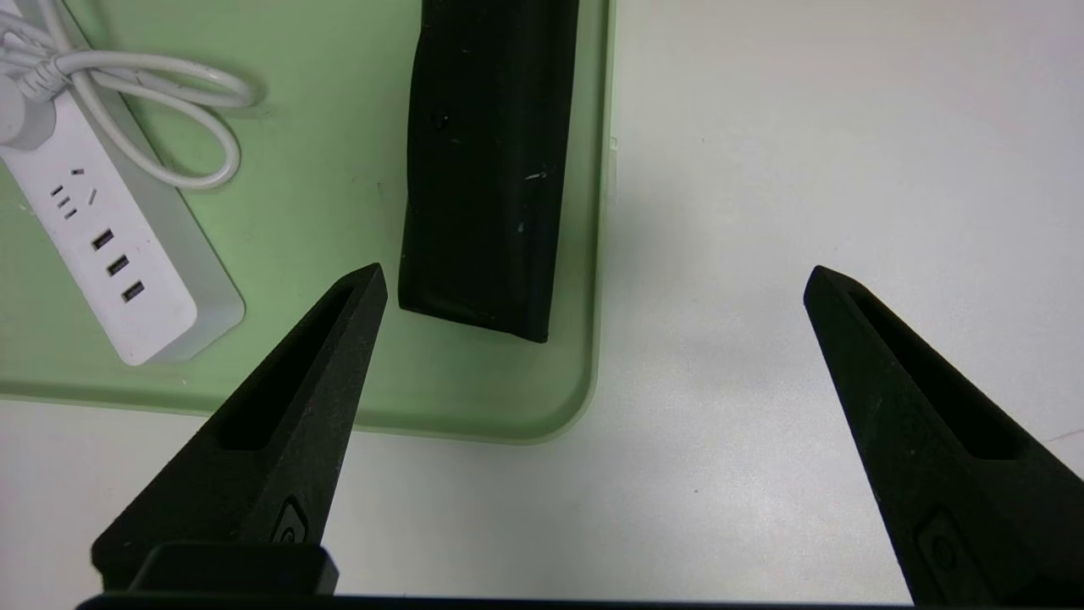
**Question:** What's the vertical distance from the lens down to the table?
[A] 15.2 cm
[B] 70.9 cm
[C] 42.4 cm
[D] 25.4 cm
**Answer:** [D] 25.4 cm

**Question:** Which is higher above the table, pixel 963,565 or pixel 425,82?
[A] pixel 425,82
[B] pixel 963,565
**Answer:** [B] pixel 963,565

